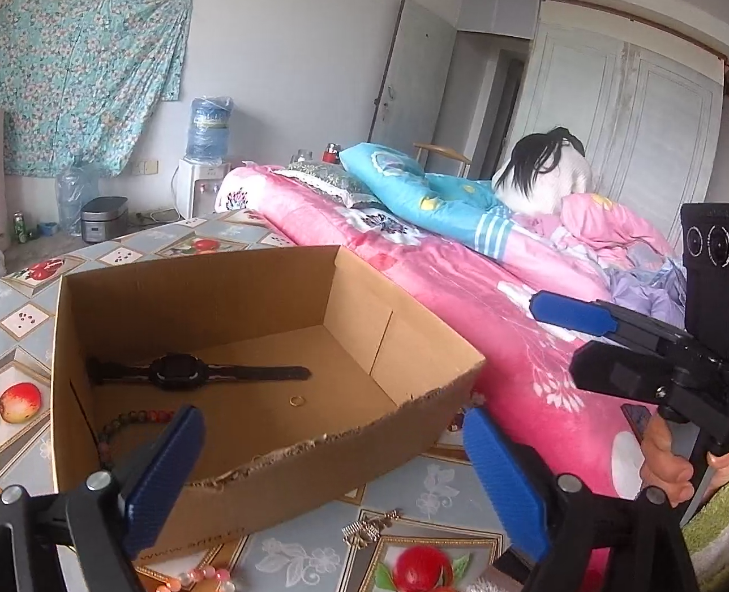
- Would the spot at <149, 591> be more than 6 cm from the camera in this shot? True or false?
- True
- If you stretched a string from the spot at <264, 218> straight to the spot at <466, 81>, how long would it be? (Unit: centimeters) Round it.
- 319 cm
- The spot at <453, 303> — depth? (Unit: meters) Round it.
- 0.52 m
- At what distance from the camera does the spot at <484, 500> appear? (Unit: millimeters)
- 273 mm
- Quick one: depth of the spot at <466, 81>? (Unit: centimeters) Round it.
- 291 cm
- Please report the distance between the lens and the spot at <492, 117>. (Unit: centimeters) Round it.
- 323 cm
